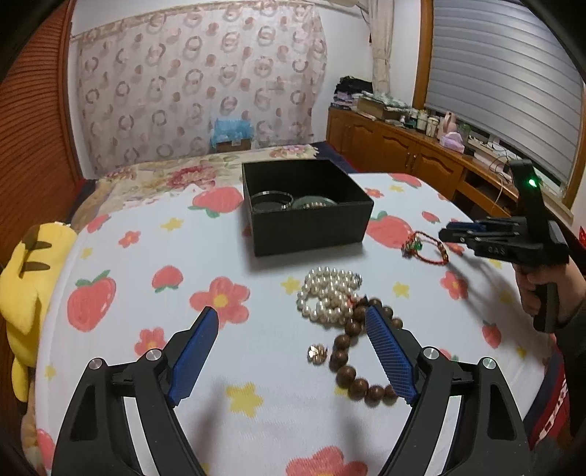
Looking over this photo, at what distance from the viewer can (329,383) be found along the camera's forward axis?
0.143 m

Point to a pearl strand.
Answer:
(328, 297)

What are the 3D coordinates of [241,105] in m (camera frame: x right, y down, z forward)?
(-0.464, -1.297, 1.694)

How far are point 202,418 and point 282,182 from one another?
293 mm

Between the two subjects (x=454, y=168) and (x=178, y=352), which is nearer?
(x=178, y=352)

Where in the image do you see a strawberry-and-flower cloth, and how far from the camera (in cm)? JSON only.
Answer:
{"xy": [256, 366], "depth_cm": 15.0}

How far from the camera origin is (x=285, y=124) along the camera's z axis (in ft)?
6.300

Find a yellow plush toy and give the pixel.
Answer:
[22, 289]

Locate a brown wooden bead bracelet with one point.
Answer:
(352, 352)

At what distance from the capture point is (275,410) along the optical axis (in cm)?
12.6

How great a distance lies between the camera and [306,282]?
0.692ft

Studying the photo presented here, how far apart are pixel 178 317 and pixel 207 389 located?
7.1 centimetres

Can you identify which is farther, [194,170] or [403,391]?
[194,170]

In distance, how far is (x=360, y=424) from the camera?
11.8 cm

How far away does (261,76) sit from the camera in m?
1.558

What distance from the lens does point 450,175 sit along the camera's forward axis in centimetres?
103.6

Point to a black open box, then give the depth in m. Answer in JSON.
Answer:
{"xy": [308, 227], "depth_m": 0.223}

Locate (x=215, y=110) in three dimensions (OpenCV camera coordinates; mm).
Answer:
(-680, -1229, 1638)

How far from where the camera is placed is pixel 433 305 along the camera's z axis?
19.6 centimetres

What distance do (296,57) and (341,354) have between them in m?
2.251

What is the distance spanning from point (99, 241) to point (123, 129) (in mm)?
1932

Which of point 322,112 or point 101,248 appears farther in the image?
point 322,112
